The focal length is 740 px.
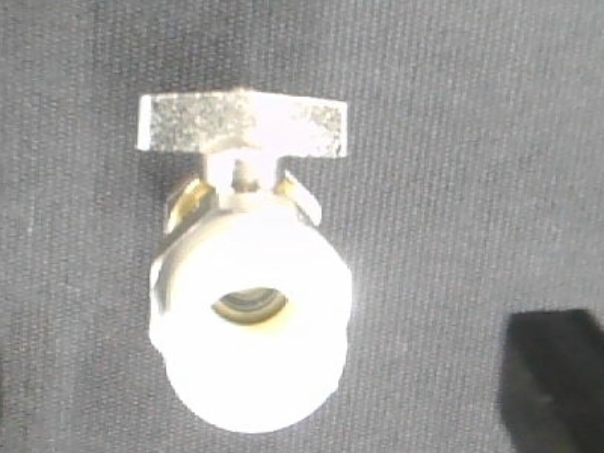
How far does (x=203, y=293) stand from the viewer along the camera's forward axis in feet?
0.38

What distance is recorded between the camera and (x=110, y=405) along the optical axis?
0.20 meters

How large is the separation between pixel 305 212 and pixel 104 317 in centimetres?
8.9

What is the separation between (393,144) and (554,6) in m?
0.05

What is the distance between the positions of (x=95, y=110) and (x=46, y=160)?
0.03m

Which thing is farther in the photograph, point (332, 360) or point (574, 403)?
point (332, 360)

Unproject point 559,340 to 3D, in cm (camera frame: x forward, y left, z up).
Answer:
(10.6, -3.4, -1.5)

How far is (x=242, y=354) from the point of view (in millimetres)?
130

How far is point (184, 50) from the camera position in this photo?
17.9 cm

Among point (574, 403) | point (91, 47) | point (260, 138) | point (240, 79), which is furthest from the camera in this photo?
point (240, 79)

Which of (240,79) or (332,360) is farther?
(240,79)

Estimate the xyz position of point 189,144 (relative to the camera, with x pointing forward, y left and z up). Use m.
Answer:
(0.124, 0.019, 0.014)

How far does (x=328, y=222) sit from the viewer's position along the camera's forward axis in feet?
0.67

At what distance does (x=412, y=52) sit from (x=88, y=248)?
0.10 meters

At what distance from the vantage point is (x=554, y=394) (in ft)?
0.32

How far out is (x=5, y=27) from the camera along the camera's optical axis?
176mm

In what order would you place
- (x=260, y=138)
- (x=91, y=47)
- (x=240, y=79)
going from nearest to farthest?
(x=260, y=138), (x=91, y=47), (x=240, y=79)

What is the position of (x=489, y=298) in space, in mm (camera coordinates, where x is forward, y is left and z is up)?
(215, -52, -19)

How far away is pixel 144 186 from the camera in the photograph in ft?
0.65

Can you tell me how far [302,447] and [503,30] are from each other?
4.89 inches

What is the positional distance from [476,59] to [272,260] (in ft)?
0.34

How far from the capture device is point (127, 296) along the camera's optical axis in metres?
0.20
